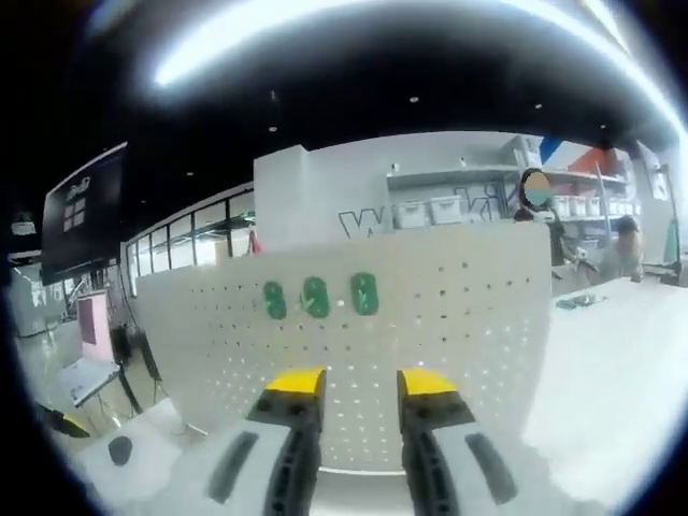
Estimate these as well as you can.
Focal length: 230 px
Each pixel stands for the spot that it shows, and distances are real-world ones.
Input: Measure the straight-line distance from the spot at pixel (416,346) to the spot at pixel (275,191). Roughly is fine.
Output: Looks like 2.91 metres.
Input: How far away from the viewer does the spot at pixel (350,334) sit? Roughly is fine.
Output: That's 0.23 metres.
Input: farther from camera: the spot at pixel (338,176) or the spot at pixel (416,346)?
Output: That would be the spot at pixel (338,176).
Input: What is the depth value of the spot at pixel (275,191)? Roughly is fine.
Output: Somewhere near 2.70 metres.
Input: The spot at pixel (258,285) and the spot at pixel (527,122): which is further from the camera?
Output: It's the spot at pixel (527,122).
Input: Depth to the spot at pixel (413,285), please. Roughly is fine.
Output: Somewhere near 0.22 metres.
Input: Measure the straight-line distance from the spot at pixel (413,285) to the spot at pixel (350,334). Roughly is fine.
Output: I get 0.08 metres.
